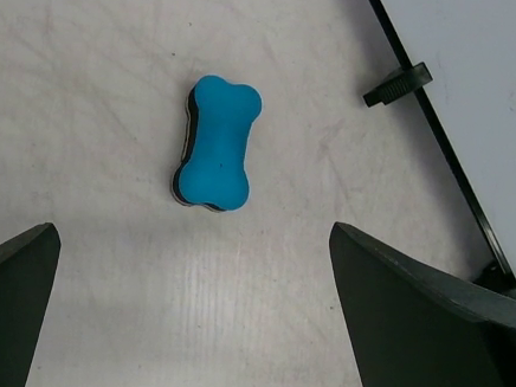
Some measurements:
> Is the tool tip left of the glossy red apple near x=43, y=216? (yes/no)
Can't see any glossy red apple.
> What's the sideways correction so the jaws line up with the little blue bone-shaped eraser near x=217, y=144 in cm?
1.2 right
